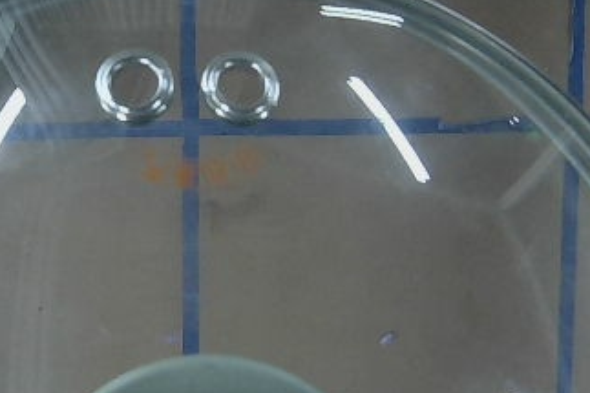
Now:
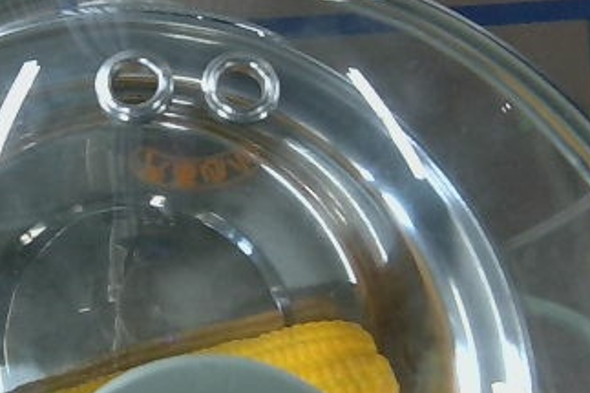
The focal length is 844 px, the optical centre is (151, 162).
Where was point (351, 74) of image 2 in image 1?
out of view
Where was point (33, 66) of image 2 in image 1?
out of view
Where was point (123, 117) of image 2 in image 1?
out of view
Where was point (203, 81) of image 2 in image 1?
out of view
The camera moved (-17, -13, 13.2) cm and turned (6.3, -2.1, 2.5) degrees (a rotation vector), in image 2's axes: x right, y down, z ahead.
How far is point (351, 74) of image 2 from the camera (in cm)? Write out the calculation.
Match in image 1: out of view, so can't triangulate
Depth by eye ≈ 22.9 cm
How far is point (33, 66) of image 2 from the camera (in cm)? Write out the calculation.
Match in image 1: out of view, so can't triangulate
Depth by eye ≈ 23.0 cm
